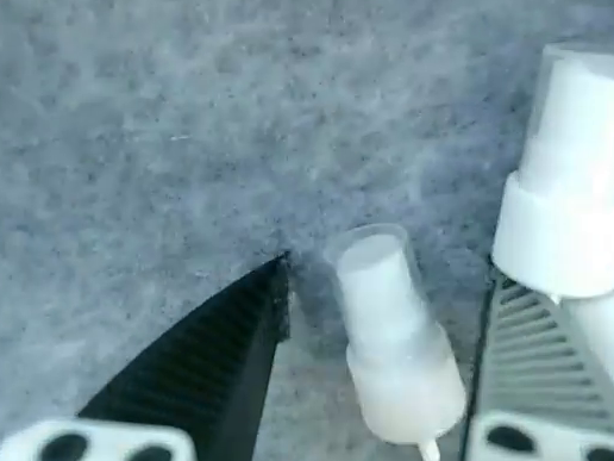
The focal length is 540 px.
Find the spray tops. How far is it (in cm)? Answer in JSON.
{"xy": [396, 348], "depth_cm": 10.4}
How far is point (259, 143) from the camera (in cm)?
10.3
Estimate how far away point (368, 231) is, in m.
0.11
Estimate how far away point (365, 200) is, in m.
0.11
